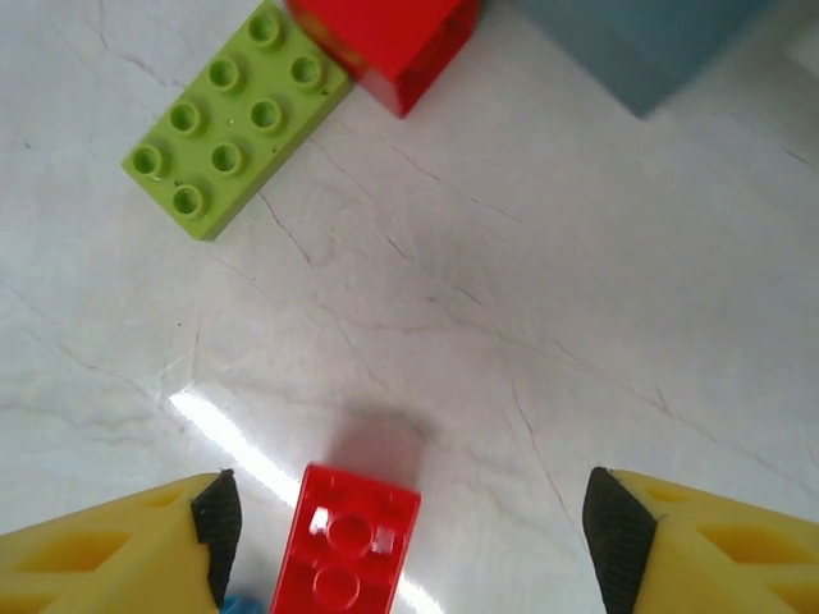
Rotate the picture 90 degrees clockwise: which edge, top or bottom, is the grey bin at (x=640, y=45) now closer to? Answer: bottom
Pushing it away from the image centre, which direction does the grey bin at (x=640, y=45) go: left or right? Answer: right
